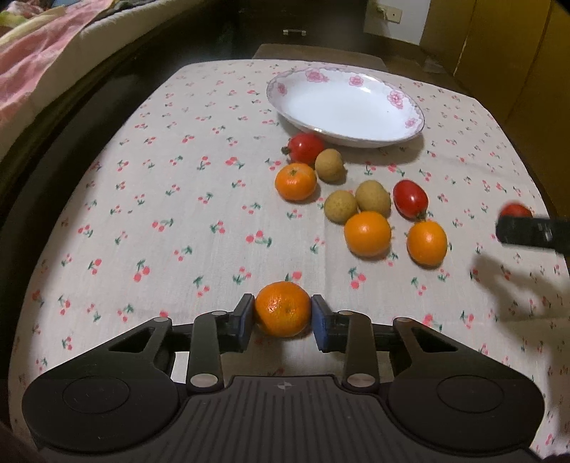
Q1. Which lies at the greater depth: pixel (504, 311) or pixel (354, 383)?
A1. pixel (504, 311)

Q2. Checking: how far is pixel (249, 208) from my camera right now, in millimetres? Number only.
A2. 217

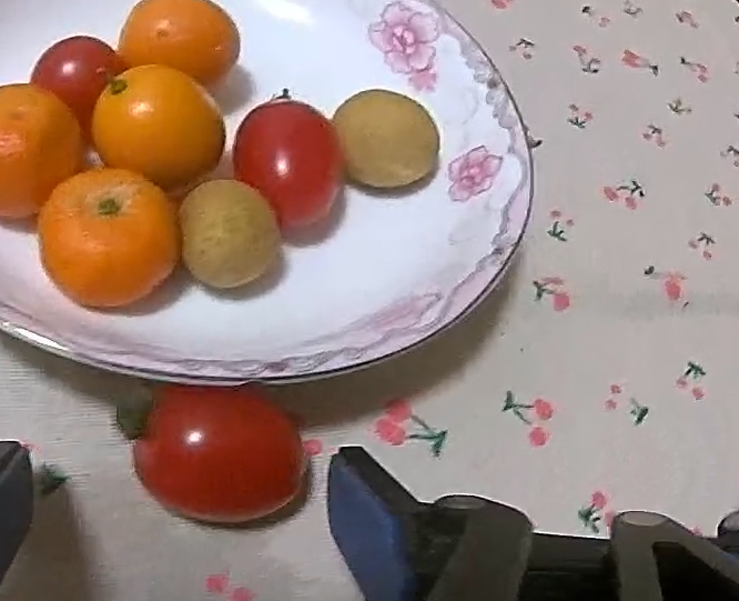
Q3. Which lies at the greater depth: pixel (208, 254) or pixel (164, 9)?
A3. pixel (164, 9)

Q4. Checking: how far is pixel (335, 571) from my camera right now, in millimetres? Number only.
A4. 179

